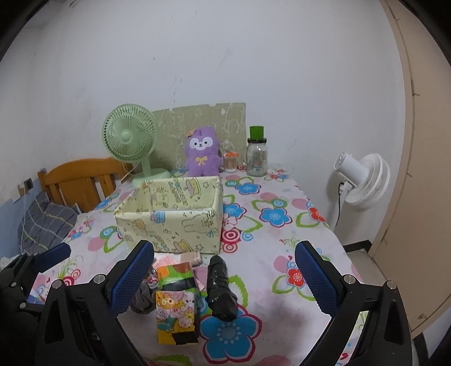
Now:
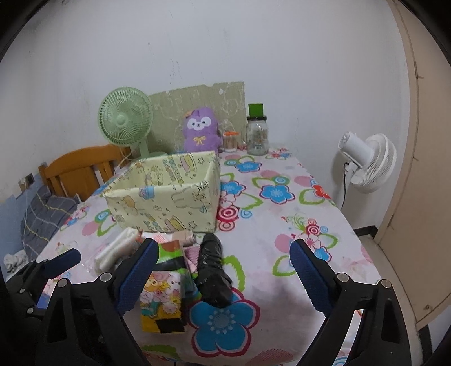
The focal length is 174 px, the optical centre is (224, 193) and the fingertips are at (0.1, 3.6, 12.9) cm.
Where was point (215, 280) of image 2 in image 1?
[225, 298]
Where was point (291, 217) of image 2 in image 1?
[289, 239]
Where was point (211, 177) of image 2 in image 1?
[217, 204]
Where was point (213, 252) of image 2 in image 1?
[221, 274]
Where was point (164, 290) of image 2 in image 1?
[179, 307]
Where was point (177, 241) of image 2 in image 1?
[187, 263]
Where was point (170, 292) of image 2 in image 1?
[185, 309]
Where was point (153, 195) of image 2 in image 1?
[163, 220]
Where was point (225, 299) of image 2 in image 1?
[232, 314]
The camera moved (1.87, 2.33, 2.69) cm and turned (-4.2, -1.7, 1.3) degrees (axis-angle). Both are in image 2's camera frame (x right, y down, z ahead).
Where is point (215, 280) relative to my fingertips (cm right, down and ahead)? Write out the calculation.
Match in image 1: (225, 298)
Lens distortion: too large to triangulate
Depth: about 16.3 cm
Right of the camera: about -0.9 cm
Down from the camera: about 9.0 cm
From the fingertips = (right, down, depth) - fingertips = (-0.9, 9.0, 16.3) - (0.1, 3.6, 12.9) = (-1.0, 5.4, 3.4) cm
Would the fingertips close on that exact spot? no
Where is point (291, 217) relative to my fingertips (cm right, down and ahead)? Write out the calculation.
Match in image 1: (289, 239)
Lens distortion: small
Corrected for the turn = (289, 239) rotated by (4.2, 1.7, -1.3) degrees = (295, 225)
Disparity in y = 225 - 217 = 8 px, too small to triangulate
Depth: about 30.8 cm
Right of the camera: about 12.8 cm
Down from the camera: about 4.6 cm
From the fingertips = (right, down, depth) - fingertips = (12.8, 4.6, 30.8) - (0.1, 3.6, 12.9) = (12.7, 1.0, 17.9) cm
Would the fingertips close on that exact spot? no
